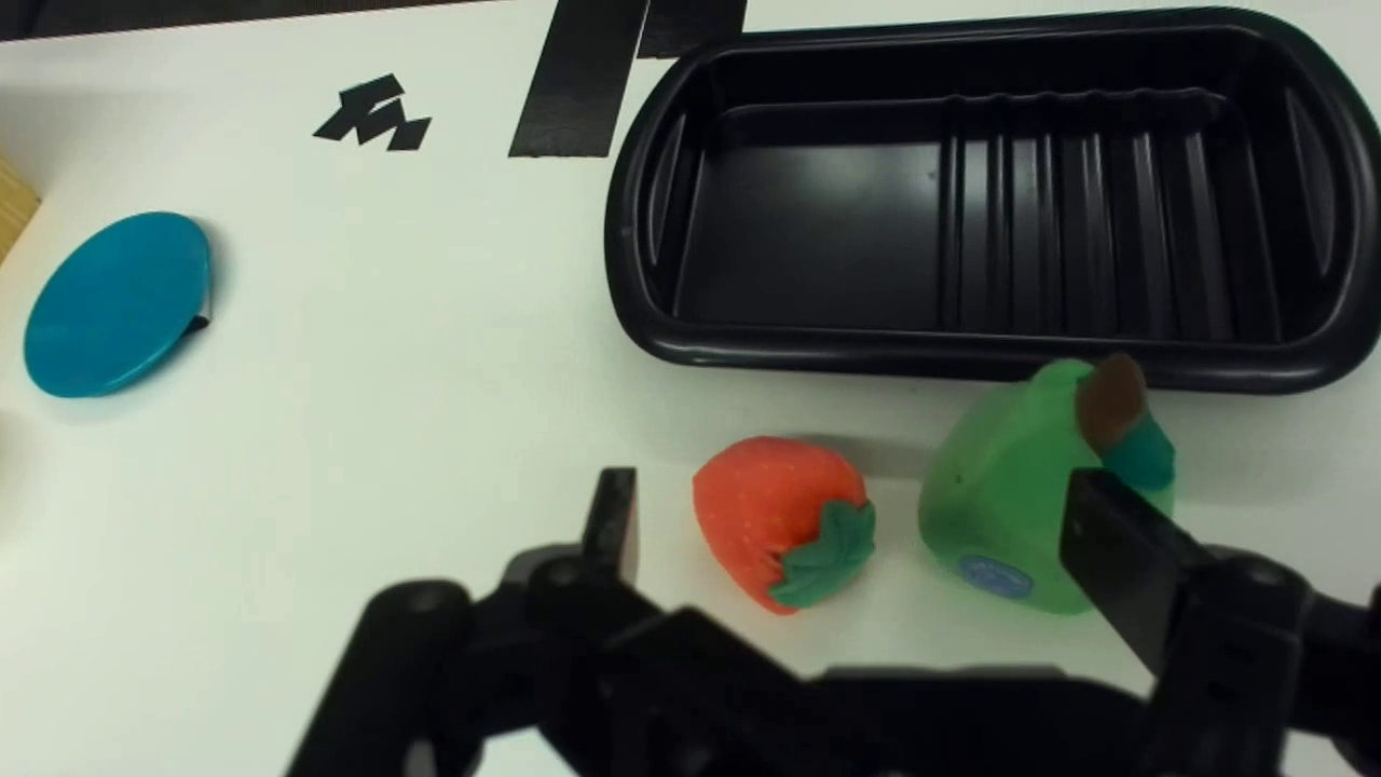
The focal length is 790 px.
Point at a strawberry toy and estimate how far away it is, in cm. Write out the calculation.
Position in the image: (783, 508)
Opposite edges: (749, 439), (827, 596)
Span in the image = sqrt((827 - 749)^2 + (596 - 439)^2) = 175 px
Real span ≈ 5.1 cm
Distance from the camera = focal length * real span / span in the image = 790 * 5.1 / 175 = 23.0 cm
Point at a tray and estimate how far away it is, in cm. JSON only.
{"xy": [975, 198], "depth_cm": 30.1}
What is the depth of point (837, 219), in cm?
31.0
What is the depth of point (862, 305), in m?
0.292
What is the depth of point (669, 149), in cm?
31.4
